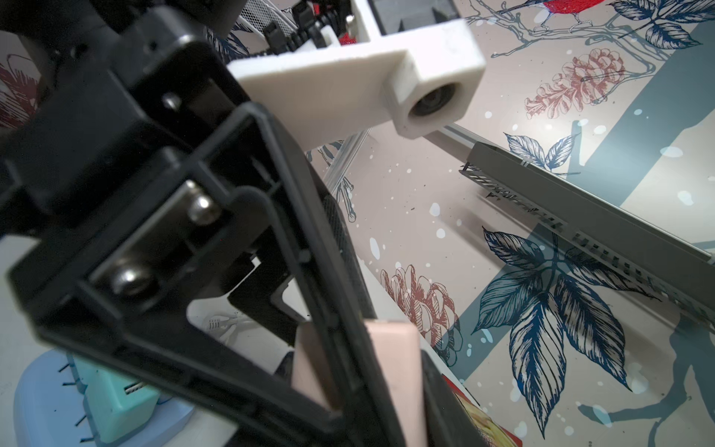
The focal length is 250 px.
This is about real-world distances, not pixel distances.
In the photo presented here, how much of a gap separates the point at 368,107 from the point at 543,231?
0.569 m

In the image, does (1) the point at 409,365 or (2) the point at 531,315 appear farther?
(2) the point at 531,315

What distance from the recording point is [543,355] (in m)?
0.486

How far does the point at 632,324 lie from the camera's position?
424mm

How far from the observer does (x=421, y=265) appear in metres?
0.659

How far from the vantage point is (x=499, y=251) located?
561 mm

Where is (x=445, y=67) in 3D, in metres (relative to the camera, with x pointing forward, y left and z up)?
(0.083, -0.030, 0.047)

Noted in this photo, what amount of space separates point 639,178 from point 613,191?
0.040 metres

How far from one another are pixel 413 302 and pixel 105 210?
66.7cm

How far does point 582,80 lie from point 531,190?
0.318 metres

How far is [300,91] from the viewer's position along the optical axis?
88 mm

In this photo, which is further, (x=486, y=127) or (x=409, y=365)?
(x=486, y=127)

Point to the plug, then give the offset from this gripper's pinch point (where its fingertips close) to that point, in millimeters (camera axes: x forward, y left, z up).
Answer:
(399, 371), offset (-21, -14, 9)

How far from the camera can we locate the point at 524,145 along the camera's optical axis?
0.561m

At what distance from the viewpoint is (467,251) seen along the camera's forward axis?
59.9 cm

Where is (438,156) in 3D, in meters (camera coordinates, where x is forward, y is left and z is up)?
(0.680, -0.221, 0.160)

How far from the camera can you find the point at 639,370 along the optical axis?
0.411 metres

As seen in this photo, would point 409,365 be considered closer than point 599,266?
Yes
